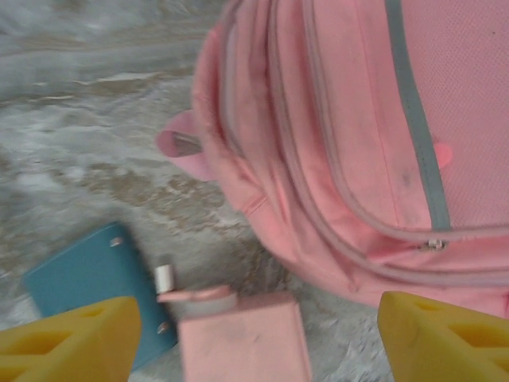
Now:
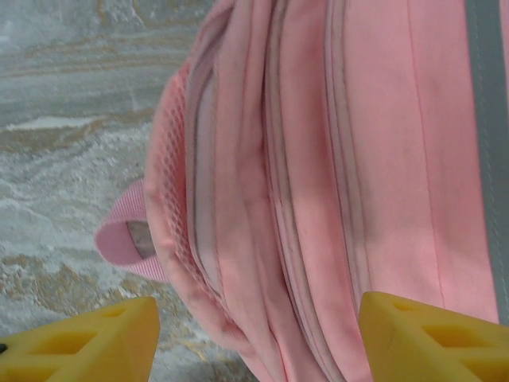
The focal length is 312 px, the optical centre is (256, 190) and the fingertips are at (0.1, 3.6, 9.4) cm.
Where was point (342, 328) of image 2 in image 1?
[321, 183]
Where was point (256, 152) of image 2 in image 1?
[262, 73]
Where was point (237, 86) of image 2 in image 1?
[250, 26]
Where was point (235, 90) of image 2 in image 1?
[249, 28]
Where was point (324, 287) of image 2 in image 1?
[308, 156]
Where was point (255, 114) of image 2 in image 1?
[261, 48]
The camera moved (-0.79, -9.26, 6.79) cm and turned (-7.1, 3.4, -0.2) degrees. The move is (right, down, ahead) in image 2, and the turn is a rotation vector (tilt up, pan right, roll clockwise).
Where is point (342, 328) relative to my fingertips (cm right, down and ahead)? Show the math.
Match in image 1: (321, 183)
Lens distortion: small
With the camera's turn undone = (321, 183) rotated by (7.1, -3.4, 0.2) degrees = (303, 144)
Disparity in y = 144 − 328 = -184 px
Pixels from centre = 144 − 190 = -46 px
Depth = (focal length × move down − pixels from centre × move ahead) ÷ disparity = (312 × (-9.26) − (-46) × 6.79) ÷ (-184) = (-2889.12 − (-312.34)) ÷ (-184) = -2576.78 ÷ (-184) = 14.0 cm
Right of the camera = (x − centre x) × depth ÷ focal length = (342 − 256) × 14.0 ÷ 312 = 3.9 cm
Down from the camera = (y − centre y) × depth ÷ focal length = (328 − 190) × 14.0 ÷ 312 = 6.2 cm
From the fingertips = (right, down, depth) − fingertips = (3.9, 6.2, 14.0) − (0.1, 3.6, 9.4) = (3.8, 2.6, 4.6) cm
Is that point where the fingertips would close? no
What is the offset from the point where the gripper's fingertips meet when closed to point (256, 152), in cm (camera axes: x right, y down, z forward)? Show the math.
Match in image 1: (262, 73)
Lens distortion: small
With the camera's turn undone = (262, 73) rotated by (7.1, -3.4, 0.2) degrees = (244, 26)
Disparity in y = 26 − 152 = -126 px
Pixels from centre = 26 − 190 = -164 px
Depth = (focal length × move down − pixels from centre × move ahead) ÷ disparity = (312 × (-9.26) − (-164) × 6.79) ÷ (-126) = (-2889.12 − (-1113.56)) ÷ (-126) = -1775.56 ÷ (-126) = 14.1 cm
Right of the camera = (x − centre x) × depth ÷ focal length = (256 − 256) × 14.1 ÷ 312 = 0.0 cm
Down from the camera = (y − centre y) × depth ÷ focal length = (152 − 190) × 14.1 ÷ 312 = -1.7 cm
From the fingertips = (right, down, depth) − fingertips = (0.0, -1.7, 14.1) − (0.1, 3.6, 9.4) = (-0.1, -5.3, 4.7) cm
Is that point where the fingertips would close? no
